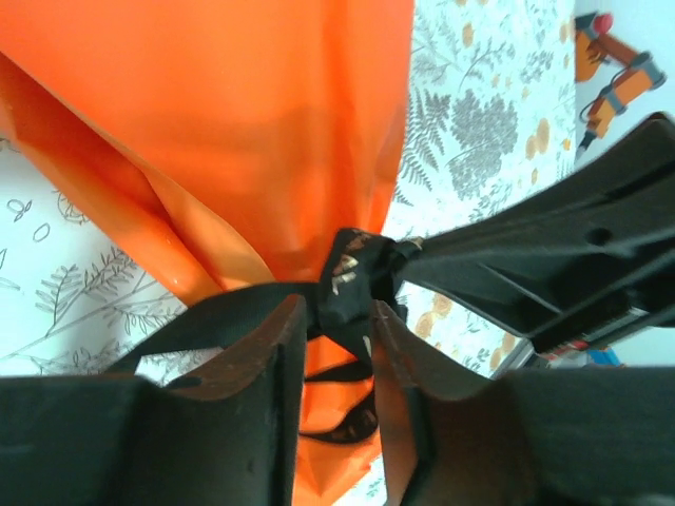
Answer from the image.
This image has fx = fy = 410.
**Question:** Which word wrongly describes where the ribbon at (x=211, y=327) is relative to the knot at (x=349, y=272), left or right?
[A] left [B] right
**Answer:** [B] right

**Question:** If a robot sorting these two by position mixed up its rule and ordered them left-to-right instead of right-to-left, which comes first, the ribbon at (x=211, y=327) or the knot at (x=349, y=272)?
[A] the knot [B] the ribbon
**Answer:** [B] the ribbon

